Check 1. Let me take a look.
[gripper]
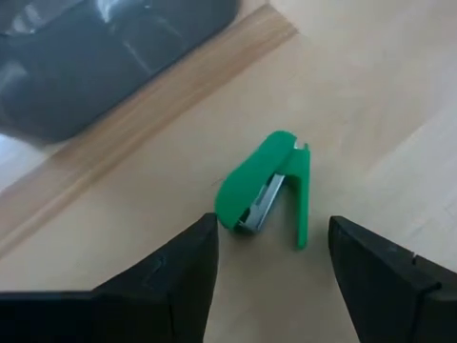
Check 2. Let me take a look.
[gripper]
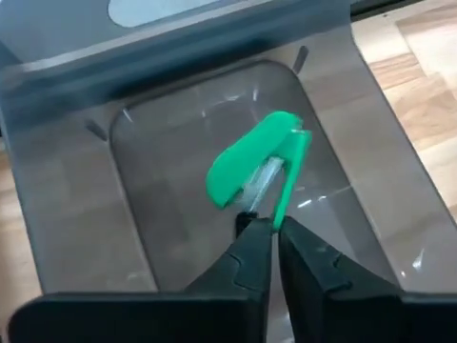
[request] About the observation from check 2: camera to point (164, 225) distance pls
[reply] Approximately 17 cm.
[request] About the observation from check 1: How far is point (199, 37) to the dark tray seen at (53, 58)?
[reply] About 7 cm, straight-line.
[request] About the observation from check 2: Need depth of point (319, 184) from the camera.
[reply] Close to 18 cm.
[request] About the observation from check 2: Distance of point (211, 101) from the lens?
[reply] That's 19 cm.
